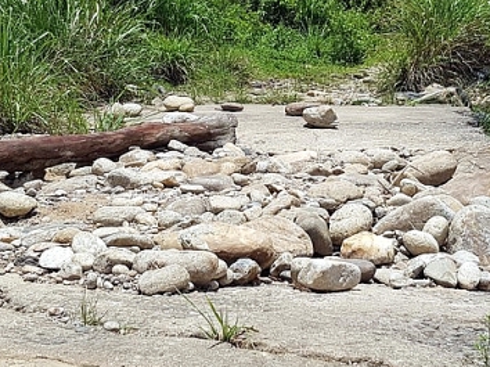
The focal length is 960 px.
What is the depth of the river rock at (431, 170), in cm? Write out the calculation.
Endpoints: (404, 176), (457, 159)
Actual size ~ 33.7 cm
Apparent size = sqrt((457 - 404)**2 + (176 - 159)**2) = 56 px
Depth = focal length * actual size / apparent size = 960 * 33.7 / 56 = 577.7 cm
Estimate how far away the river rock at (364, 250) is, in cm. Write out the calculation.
Endpoints: (342, 242), (396, 254)
Actual size ~ 25.0 cm
Apparent size = sqrt((396 - 342)**2 + (254 - 242)**2) = 55 px
Depth = focal length * actual size / apparent size = 960 * 25.0 / 55 = 436.4 cm
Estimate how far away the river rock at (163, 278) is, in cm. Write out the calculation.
Endpoints: (135, 285), (190, 276)
Actual size ~ 21.0 cm
Apparent size = sqrt((190 - 135)**2 + (285 - 276)**2) = 56 px
Depth = focal length * actual size / apparent size = 960 * 21.0 / 56 = 360.0 cm
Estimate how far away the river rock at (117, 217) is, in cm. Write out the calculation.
Endpoints: (93, 212), (144, 212)
Actual size ~ 24.3 cm
Apparent size = 144 - 93 = 51 px
Depth = focal length * actual size / apparent size = 960 * 24.3 / 51 = 457.4 cm
